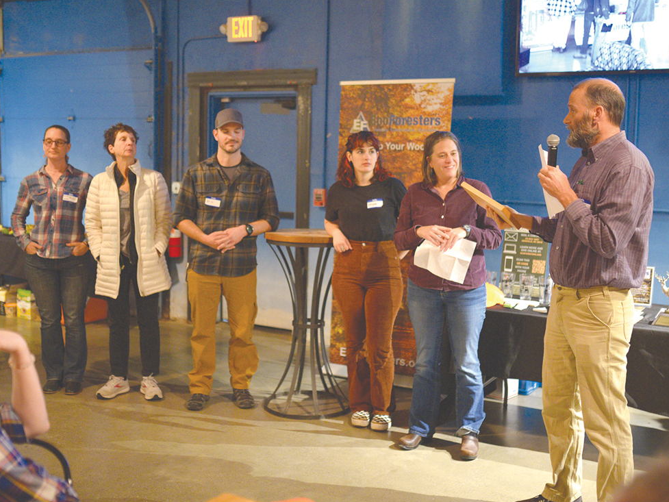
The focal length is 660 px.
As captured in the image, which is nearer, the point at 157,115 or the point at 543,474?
the point at 543,474

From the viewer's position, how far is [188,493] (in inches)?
114

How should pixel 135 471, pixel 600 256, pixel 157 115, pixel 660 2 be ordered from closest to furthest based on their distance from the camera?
pixel 600 256, pixel 135 471, pixel 660 2, pixel 157 115

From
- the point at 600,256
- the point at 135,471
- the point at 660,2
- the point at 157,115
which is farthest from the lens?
the point at 157,115

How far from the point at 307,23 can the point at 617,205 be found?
154 inches

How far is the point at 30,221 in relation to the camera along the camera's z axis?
23.8ft

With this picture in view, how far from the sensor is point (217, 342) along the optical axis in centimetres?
570

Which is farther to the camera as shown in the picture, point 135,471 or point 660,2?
point 660,2

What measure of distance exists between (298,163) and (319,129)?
1.15 ft

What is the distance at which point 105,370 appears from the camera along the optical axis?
4819 millimetres

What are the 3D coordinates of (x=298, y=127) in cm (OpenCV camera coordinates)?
(-31, -108, 571)

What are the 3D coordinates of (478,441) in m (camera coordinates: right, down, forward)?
(0.77, 1.03, 3.55)

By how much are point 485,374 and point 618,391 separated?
131 cm

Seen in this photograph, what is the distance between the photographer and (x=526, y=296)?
3.90 metres

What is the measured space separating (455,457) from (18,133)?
6.14m

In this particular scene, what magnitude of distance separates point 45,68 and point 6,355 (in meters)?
3.36

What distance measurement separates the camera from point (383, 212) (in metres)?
3.64

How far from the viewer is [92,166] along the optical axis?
6752 mm

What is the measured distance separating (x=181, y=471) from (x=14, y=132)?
5.58 meters

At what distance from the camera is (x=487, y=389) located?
4.38m

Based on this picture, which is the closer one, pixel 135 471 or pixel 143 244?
pixel 135 471

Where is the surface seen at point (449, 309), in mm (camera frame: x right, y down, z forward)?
(581, 298, 3329)

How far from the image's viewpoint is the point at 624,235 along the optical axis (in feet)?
7.65
